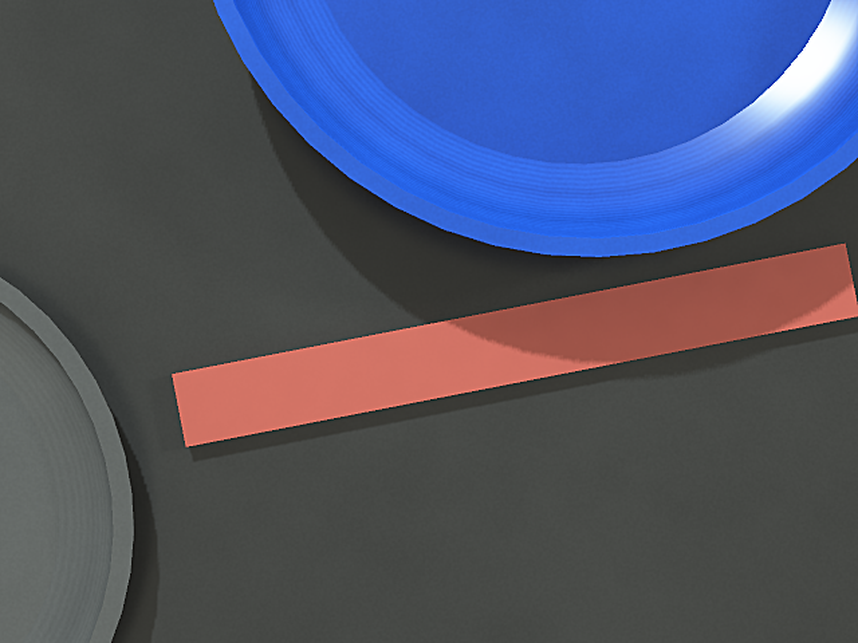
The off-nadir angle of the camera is 1°.
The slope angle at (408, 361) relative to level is 0°.
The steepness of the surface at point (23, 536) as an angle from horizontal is 0°.
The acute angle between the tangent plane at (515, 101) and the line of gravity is 90°.
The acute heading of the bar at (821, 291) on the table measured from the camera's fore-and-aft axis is 80°.
